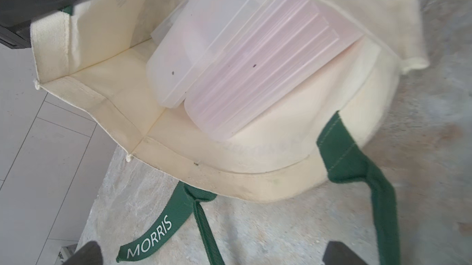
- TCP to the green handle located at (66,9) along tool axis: 172 mm
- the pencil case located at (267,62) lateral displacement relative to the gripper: 52 mm right
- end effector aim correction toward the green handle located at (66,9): 140 mm left, then 76 mm up
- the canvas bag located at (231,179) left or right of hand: right
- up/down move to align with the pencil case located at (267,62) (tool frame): 30 mm up
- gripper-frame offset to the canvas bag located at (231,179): 18 mm right, then 86 mm down, then 139 mm forward
